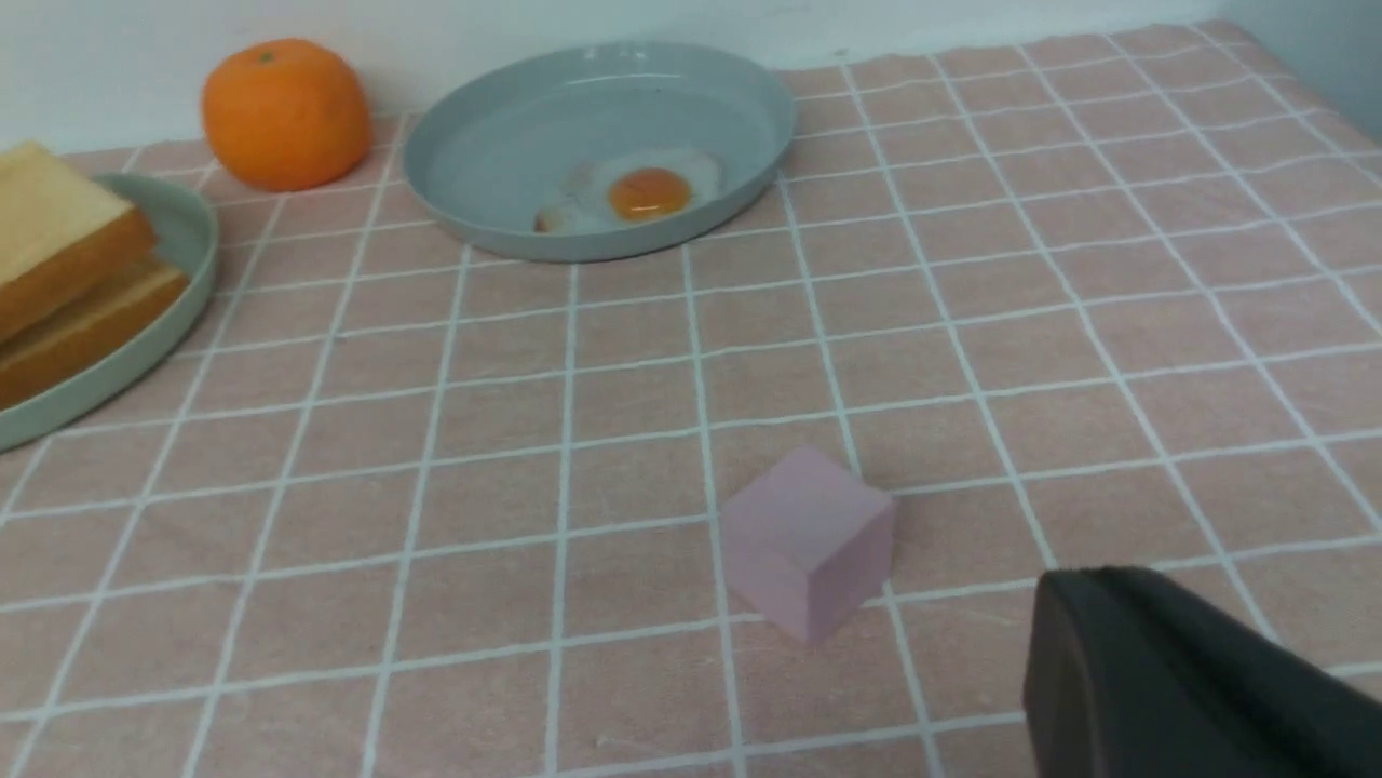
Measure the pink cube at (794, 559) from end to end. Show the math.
Physical size: about 4.7 cm
Edges: (760, 612), (850, 473)
Size in pixels = sqrt((850 - 760)^2 + (612 - 473)^2) = 166 px
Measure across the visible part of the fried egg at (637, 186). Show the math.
Physical size: about 8.9 cm
Edges: (537, 212), (721, 166)
Size in pixels = sqrt((721 - 537)^2 + (212 - 166)^2) = 190 px
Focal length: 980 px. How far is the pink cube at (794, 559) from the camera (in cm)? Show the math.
Distance from the camera = focal length * physical size / size in pixels = 980 * 4.7 / 166 = 27.7 cm
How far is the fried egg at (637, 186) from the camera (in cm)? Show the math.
Distance from the camera = focal length * physical size / size in pixels = 980 * 8.9 / 190 = 45.9 cm
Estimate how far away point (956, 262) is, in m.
0.40
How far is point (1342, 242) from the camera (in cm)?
38.5
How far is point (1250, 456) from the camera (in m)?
0.31
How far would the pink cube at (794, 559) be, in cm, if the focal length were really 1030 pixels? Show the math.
Distance from the camera = focal length * physical size / size in pixels = 1030 * 4.7 / 166 = 29.2 cm
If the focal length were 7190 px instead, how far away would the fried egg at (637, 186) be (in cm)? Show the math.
Distance from the camera = focal length * physical size / size in pixels = 7190 * 8.9 / 190 = 336.8 cm
